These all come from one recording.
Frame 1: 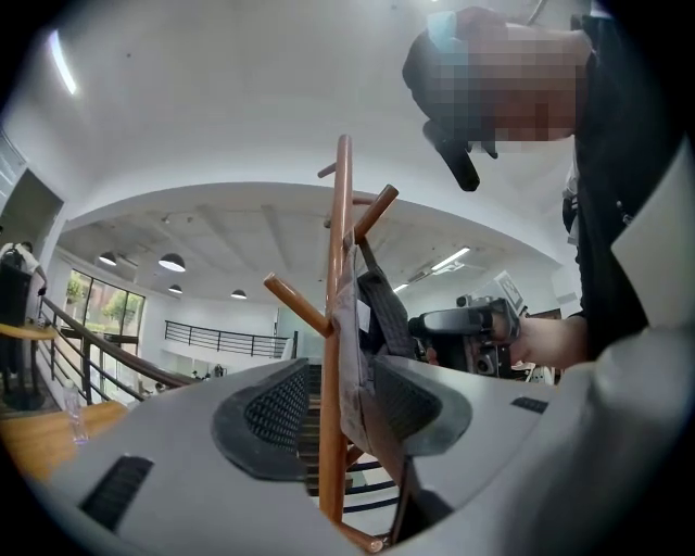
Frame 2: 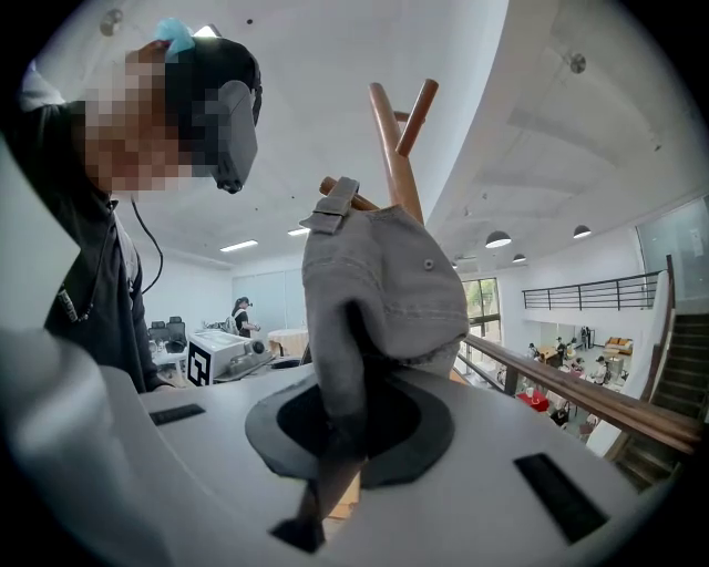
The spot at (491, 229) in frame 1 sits 112.2 centimeters from the camera.
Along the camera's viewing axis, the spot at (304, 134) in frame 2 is 178.8 centimeters out.
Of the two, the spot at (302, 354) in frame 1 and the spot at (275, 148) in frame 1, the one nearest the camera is the spot at (275, 148) in frame 1.
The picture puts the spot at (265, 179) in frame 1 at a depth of 84.7 centimeters.
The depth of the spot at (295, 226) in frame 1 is 345.5 centimeters.
